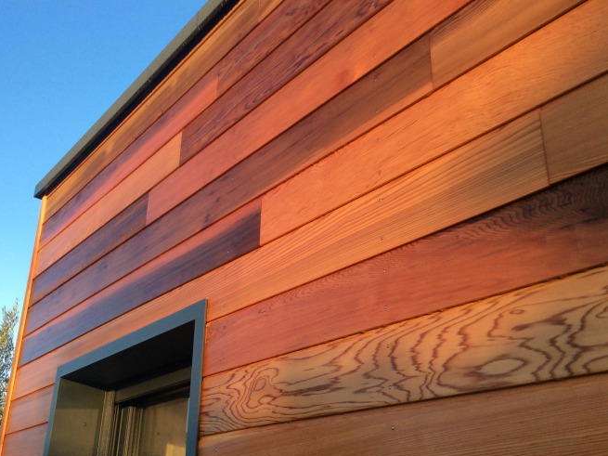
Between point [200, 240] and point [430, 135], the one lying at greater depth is point [200, 240].
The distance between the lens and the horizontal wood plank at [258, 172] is 2.9 metres.
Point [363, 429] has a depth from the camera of 2.3 metres.
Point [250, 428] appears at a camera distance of 2.6 metres.
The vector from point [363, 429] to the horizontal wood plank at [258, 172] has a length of 1.0 metres.
